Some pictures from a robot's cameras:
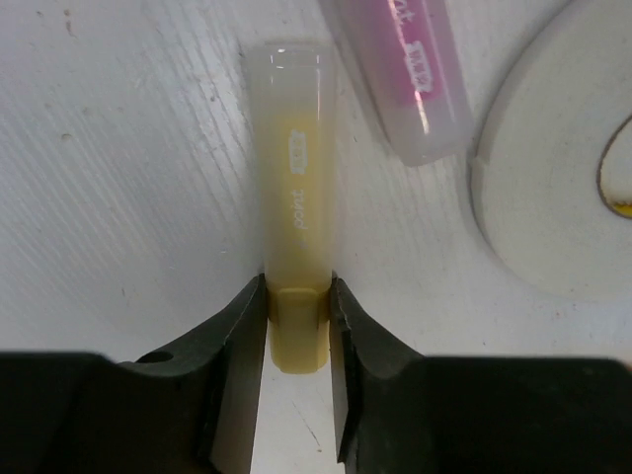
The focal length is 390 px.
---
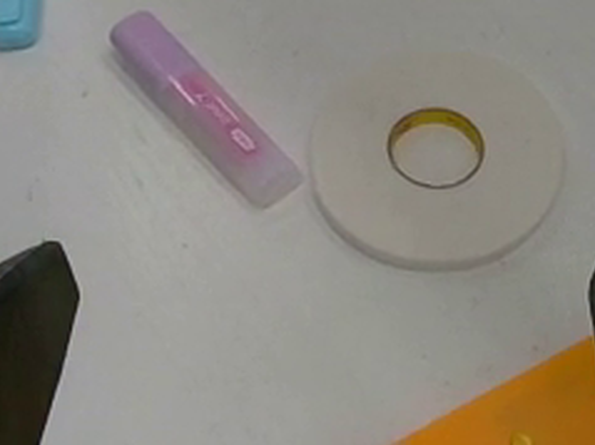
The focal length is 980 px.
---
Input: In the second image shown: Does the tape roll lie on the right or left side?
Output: right
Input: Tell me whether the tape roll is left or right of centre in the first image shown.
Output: right
